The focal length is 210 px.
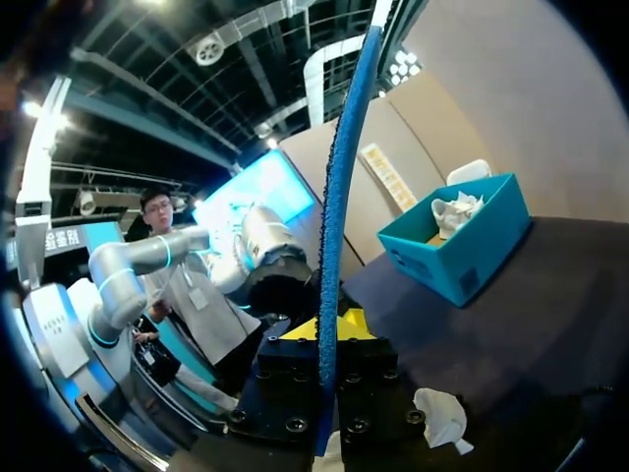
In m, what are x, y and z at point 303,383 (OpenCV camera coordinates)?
(-0.009, 0.052, 0.063)

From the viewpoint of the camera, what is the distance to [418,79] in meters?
1.471

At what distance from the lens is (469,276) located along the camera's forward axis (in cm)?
31.9

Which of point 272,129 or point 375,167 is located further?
point 272,129

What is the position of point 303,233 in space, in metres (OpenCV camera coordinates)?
(-0.234, -0.076, 1.903)

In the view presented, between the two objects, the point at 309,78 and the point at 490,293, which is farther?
the point at 309,78

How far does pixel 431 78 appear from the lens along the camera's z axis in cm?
128.3

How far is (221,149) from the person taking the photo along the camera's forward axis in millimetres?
4976

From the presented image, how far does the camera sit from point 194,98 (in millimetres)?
2972

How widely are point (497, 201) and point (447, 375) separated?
334mm

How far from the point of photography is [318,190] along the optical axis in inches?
75.52

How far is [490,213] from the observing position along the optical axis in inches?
12.12

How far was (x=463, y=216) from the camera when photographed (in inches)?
18.13

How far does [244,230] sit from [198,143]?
5500 mm

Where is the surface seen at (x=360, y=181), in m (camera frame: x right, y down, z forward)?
(0.328, -0.627, 2.072)

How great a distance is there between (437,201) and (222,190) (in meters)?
1.765

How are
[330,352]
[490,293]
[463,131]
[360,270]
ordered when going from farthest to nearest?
1. [463,131]
2. [360,270]
3. [490,293]
4. [330,352]

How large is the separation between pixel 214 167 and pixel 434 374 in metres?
6.408

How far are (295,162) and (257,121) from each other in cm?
430.5

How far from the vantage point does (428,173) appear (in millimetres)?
2152

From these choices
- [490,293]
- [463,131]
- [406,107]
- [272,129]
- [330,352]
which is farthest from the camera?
[272,129]

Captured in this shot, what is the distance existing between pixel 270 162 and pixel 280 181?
20.6 cm

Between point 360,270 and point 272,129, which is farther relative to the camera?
point 272,129
